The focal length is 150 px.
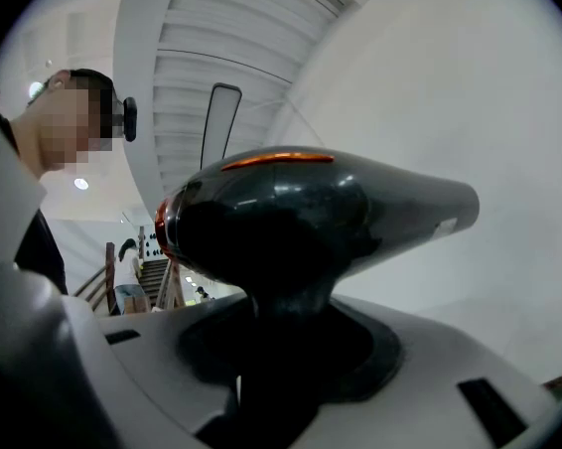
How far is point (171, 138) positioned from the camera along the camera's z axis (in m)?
1.145

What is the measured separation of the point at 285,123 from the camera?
117.4 cm

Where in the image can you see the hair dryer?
(311, 213)

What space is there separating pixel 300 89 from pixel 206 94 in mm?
786

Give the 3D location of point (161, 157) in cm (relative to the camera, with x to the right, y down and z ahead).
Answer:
(-125.7, -67.7, 125.8)

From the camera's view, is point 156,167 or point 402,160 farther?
point 156,167

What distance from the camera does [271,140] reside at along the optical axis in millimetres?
1400

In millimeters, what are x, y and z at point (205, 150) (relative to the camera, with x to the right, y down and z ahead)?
(-614, -581, 1056)

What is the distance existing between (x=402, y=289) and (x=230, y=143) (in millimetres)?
1852

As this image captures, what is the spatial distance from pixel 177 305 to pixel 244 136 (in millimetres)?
2956

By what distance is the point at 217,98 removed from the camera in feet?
2.396

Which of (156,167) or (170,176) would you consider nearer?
(156,167)

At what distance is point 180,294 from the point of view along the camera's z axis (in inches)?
95.21

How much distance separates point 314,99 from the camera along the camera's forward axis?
2.823 feet

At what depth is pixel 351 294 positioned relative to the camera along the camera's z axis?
812 mm

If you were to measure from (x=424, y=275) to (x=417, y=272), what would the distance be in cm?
3.3

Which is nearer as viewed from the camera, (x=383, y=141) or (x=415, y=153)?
(x=415, y=153)

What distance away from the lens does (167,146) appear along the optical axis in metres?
1.194
